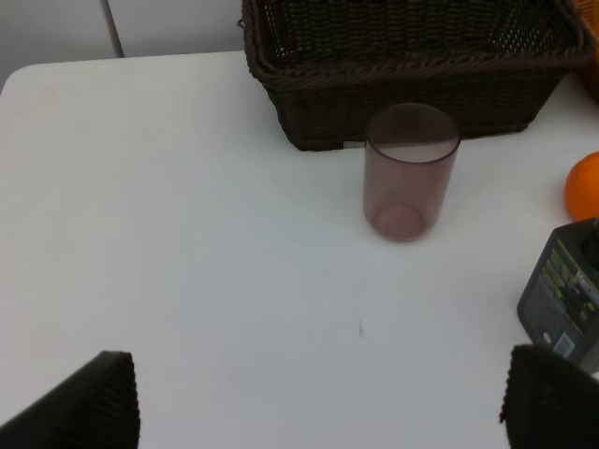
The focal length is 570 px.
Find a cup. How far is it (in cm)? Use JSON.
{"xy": [410, 173], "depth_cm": 40.8}
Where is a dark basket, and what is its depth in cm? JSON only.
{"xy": [412, 65], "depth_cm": 47.1}
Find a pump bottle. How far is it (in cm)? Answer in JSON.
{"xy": [566, 299], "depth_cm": 36.1}
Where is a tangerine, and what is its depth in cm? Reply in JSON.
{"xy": [586, 184], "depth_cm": 47.0}
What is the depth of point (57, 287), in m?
0.461
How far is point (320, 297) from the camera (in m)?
0.447
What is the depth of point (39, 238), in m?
0.495
